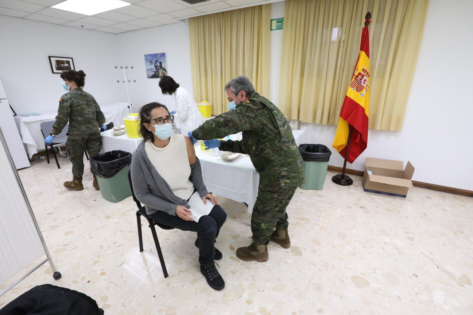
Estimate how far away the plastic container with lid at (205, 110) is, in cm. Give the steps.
Opposite edges: (204, 101), (204, 117)
Physical span: about 31.1 cm
Span in pixels = 117 - 101 = 16 px
Focal length: about 220 px
Distance = focal length * physical span / span in pixels = 220 * 31.1 / 16 = 427.6 cm
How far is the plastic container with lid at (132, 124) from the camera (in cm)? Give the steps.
Opposite edges: (130, 113), (135, 138)
Physical span: about 32.1 cm
Span in pixels = sqrt((135 - 130)^2 + (138 - 113)^2) = 25 px
Distance = focal length * physical span / span in pixels = 220 * 32.1 / 25 = 282.5 cm
